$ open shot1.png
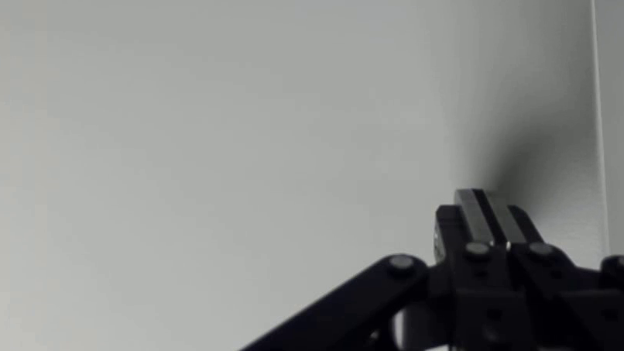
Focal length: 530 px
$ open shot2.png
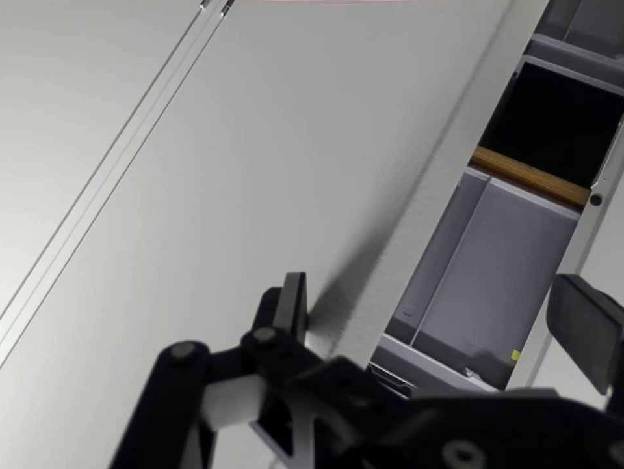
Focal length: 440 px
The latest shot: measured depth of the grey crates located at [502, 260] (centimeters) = 60
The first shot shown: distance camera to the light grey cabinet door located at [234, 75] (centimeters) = 51
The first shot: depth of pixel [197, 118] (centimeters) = 50
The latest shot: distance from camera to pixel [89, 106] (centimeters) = 73
